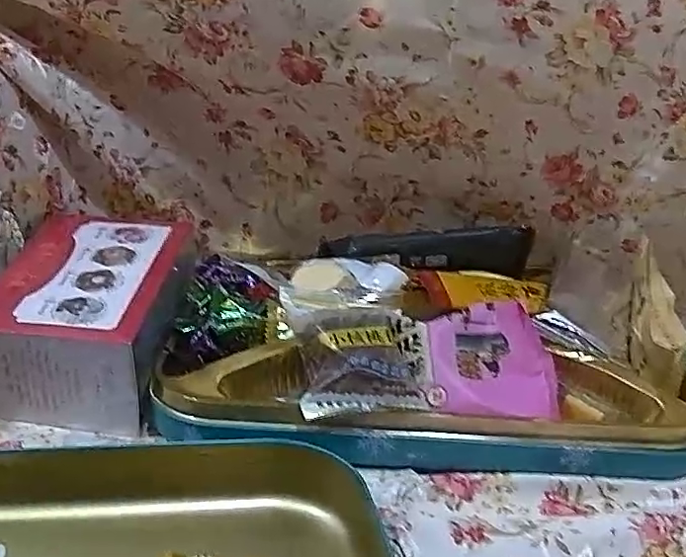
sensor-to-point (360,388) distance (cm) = 34.4
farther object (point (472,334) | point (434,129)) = point (434,129)
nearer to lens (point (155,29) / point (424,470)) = point (424,470)
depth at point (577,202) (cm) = 48.4
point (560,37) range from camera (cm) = 41.3
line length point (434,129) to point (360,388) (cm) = 19.2
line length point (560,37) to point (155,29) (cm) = 24.2
